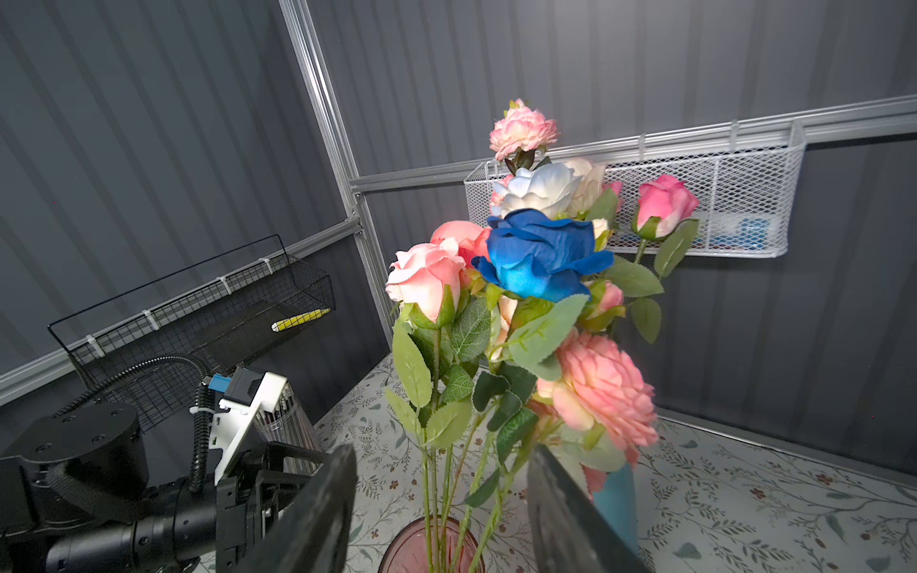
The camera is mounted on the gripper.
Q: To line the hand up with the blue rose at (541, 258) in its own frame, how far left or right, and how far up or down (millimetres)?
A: right by 50 mm and up by 22 mm
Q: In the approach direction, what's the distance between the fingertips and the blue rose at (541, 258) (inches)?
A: 3.7 in
